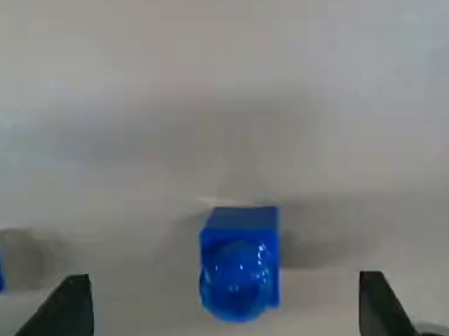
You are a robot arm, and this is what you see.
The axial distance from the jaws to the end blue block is 2 cm.
